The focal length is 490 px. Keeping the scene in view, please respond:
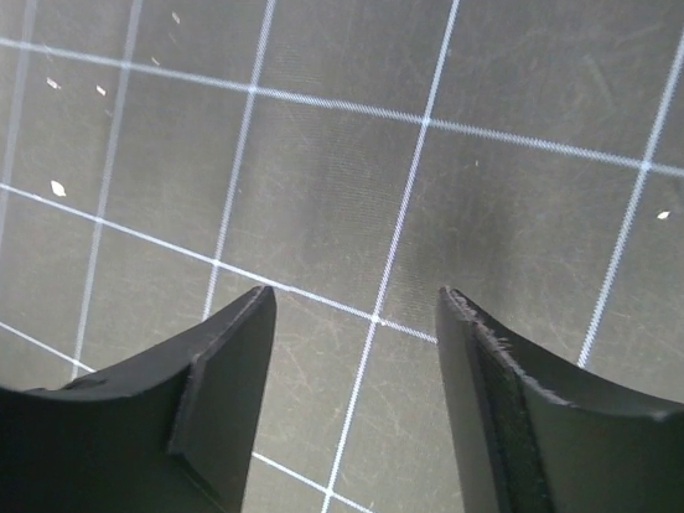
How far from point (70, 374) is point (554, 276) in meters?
0.345

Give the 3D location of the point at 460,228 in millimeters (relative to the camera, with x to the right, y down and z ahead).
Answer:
(60, -14, 245)

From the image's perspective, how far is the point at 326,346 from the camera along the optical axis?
0.922ft

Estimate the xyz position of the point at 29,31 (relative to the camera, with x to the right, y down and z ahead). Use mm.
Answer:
(-234, -168, 364)

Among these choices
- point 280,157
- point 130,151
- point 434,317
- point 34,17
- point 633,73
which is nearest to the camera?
point 633,73

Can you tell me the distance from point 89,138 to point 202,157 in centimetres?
10.1

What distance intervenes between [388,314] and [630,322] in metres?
0.117

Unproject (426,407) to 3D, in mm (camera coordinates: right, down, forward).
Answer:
(45, 80, 259)

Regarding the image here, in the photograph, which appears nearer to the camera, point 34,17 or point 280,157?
point 280,157

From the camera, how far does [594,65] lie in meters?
0.213

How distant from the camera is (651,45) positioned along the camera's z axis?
20.4cm

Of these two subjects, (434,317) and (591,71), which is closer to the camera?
(591,71)

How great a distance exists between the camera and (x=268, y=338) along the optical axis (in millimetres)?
139

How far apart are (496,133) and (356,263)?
0.329 feet

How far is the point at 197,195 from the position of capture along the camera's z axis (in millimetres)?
310

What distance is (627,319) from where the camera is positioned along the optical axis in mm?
217

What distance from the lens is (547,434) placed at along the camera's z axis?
0.209 feet

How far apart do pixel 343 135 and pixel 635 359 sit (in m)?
0.182

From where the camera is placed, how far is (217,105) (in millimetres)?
300

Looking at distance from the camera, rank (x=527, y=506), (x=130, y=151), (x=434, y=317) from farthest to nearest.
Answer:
(x=130, y=151)
(x=434, y=317)
(x=527, y=506)

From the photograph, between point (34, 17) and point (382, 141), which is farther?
point (34, 17)

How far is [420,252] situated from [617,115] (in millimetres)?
112

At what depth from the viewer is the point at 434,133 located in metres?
0.246
